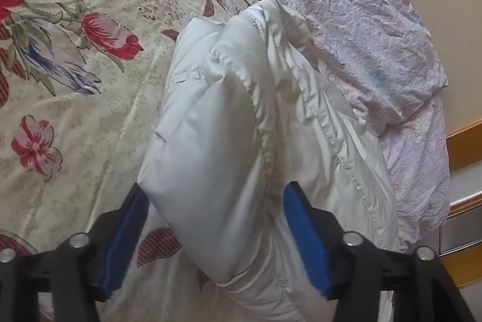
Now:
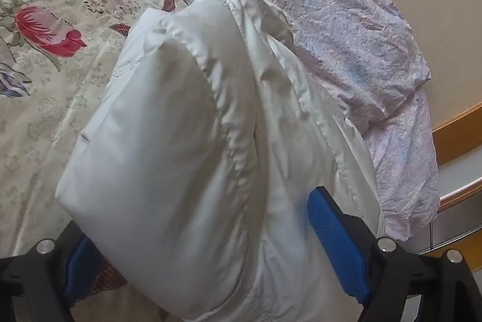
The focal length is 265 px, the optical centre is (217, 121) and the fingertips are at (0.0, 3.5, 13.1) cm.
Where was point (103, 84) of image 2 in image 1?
[160, 84]
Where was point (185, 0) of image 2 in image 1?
[222, 5]
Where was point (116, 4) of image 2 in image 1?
[165, 10]
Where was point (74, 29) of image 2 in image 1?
[132, 34]
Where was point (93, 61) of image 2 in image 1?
[149, 64]
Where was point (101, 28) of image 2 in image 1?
[154, 33]
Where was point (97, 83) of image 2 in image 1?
[154, 83]
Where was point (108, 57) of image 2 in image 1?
[162, 60]
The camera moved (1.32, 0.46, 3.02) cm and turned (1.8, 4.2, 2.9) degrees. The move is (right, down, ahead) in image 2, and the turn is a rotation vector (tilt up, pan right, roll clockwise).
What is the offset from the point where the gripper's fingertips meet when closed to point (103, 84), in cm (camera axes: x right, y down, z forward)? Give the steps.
Match in image 1: (160, 84)
Lens distortion: too large to triangulate
Estimated depth ~ 14.5 cm
Right of the camera ~ -6.7 cm
Down from the camera ~ -2.2 cm
From the fingertips = (right, down, depth) - fingertips = (-6.7, -2.2, 14.5) - (0.0, 3.5, 13.1) = (-6.7, -5.7, 1.4) cm
Between the fingers? no
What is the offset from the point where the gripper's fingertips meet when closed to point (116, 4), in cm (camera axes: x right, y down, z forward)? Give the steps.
Match in image 1: (165, 10)
Lens distortion: too large to triangulate
Estimated depth ~ 17.8 cm
Right of the camera ~ -7.7 cm
Down from the camera ~ -8.9 cm
From the fingertips = (right, down, depth) - fingertips = (-7.7, -8.9, 17.8) - (0.0, 3.5, 13.1) = (-7.7, -12.4, 4.7) cm
Between the fingers? no
